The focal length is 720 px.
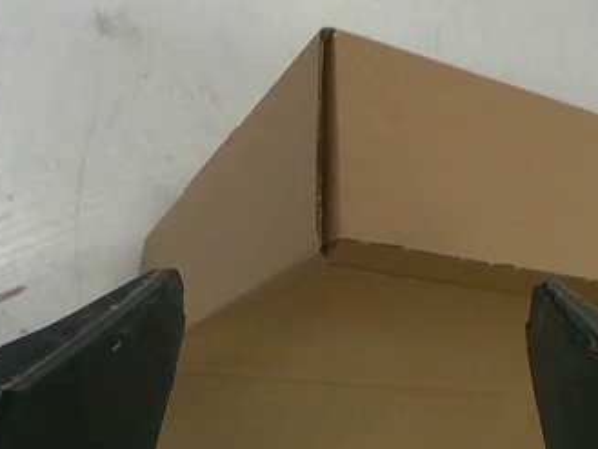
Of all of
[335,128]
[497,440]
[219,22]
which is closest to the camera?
[335,128]

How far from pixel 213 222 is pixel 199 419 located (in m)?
0.13

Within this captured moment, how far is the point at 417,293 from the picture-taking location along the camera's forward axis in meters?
0.39

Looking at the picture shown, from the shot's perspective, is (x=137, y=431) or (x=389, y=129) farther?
(x=389, y=129)

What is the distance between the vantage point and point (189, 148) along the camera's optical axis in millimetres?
348

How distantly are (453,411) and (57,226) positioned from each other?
0.739 ft

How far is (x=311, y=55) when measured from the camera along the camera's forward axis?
0.609 ft

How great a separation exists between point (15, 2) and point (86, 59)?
3.7cm

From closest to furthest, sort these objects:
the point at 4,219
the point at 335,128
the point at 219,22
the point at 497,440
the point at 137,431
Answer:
the point at 137,431 → the point at 335,128 → the point at 4,219 → the point at 219,22 → the point at 497,440

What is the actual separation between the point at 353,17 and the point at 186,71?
0.339 feet

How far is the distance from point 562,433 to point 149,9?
0.957 feet

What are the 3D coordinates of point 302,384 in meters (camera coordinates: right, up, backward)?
(0.002, -0.078, -0.355)

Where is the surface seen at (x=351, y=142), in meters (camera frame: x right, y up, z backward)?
(0.013, 0.020, -0.173)

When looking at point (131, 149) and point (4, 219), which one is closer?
point (4, 219)

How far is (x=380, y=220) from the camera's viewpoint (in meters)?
0.17

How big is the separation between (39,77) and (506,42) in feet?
0.90

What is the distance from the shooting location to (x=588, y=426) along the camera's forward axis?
103mm

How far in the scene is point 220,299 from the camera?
219mm

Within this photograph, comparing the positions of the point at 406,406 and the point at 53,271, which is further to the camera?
the point at 406,406

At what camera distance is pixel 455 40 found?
42.2 cm

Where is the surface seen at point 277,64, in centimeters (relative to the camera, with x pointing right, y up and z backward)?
(-1.1, 8.3, -37.2)

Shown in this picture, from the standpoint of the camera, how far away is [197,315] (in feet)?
0.78

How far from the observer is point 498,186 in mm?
190
